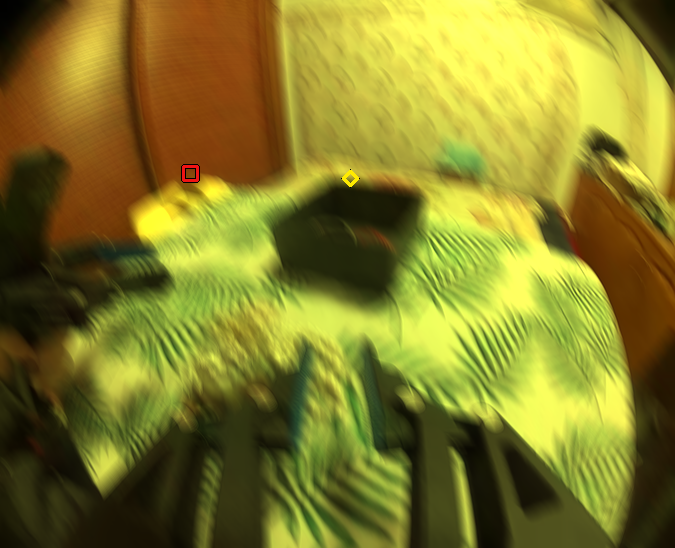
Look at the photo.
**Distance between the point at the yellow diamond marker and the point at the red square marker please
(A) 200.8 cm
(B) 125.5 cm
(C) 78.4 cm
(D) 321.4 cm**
(C) 78.4 cm

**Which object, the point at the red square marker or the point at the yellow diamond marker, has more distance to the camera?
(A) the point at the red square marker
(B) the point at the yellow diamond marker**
(B) the point at the yellow diamond marker

